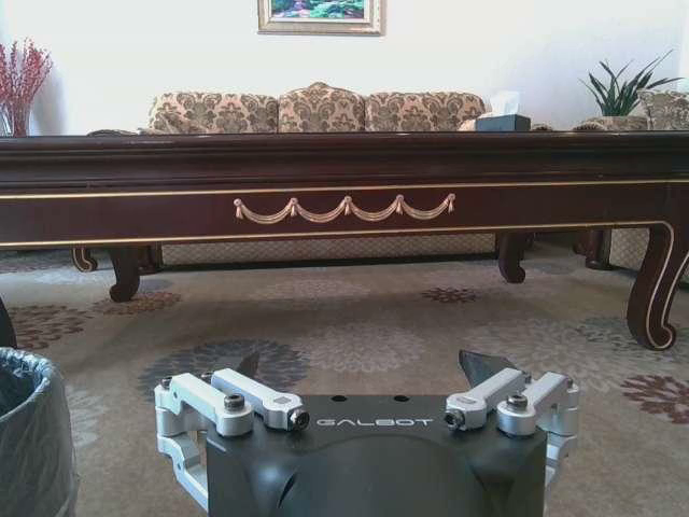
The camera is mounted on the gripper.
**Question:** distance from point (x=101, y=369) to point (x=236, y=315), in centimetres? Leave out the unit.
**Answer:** 45.5

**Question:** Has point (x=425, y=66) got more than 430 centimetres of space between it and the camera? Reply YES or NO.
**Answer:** NO

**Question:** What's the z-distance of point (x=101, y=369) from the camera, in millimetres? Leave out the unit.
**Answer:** 968

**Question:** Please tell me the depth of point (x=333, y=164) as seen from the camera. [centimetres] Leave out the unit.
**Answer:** 83.7

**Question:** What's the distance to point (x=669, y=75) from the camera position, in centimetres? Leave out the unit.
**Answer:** 299.3

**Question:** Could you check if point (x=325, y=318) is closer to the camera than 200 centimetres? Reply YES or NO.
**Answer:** YES

